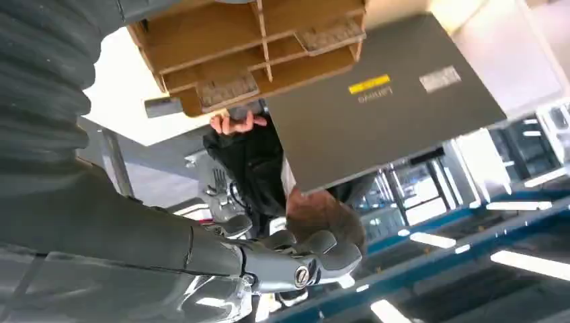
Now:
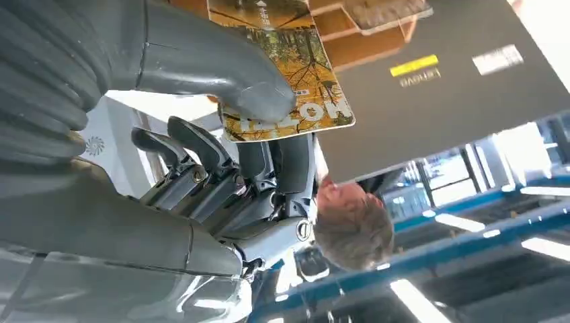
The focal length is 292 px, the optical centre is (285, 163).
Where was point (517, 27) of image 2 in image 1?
[454, 52]
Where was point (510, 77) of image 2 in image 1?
[451, 94]
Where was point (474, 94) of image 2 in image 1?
[422, 108]
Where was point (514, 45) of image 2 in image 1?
[453, 66]
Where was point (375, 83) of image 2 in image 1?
[335, 100]
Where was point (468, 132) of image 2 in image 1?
[418, 141]
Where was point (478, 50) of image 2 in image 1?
[422, 70]
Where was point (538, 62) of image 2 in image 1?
[472, 80]
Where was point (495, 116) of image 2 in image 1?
[440, 127]
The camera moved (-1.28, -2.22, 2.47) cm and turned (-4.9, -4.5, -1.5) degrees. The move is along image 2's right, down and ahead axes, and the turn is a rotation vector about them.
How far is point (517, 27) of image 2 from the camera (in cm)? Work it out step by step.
Match in image 1: (454, 52)
Lens distortion: small
Without the rotation = (454, 52) rotated by (4.9, 4.5, 1.5) degrees = (497, 21)
Parallax in x = 497 - 517 = -20 px
Pixels from centre = 497 - 285 = 212 px
Depth = (focal length · move right - pixels from centre · move ahead) / parallax = (292 · (-1.28) - 212 · 2.47) / (-20) = (-373.76 - 523.64) / (-20) = -897.4 / (-20) = 44.9 cm
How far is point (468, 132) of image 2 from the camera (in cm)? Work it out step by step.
Match in image 1: (418, 141)
Lens distortion: small
Without the rotation = (418, 141) rotated by (4.9, 4.5, 1.5) degrees = (449, 118)
Parallax in x = 449 - 468 = -19 px
Pixels from centre = 449 - 285 = 164 px
Depth = (focal length · move right - pixels from centre · move ahead) / parallax = (292 · (-1.28) - 164 · 2.47) / (-19) = (-373.76 - 405.08) / (-19) = -778.84 / (-19) = 41.0 cm
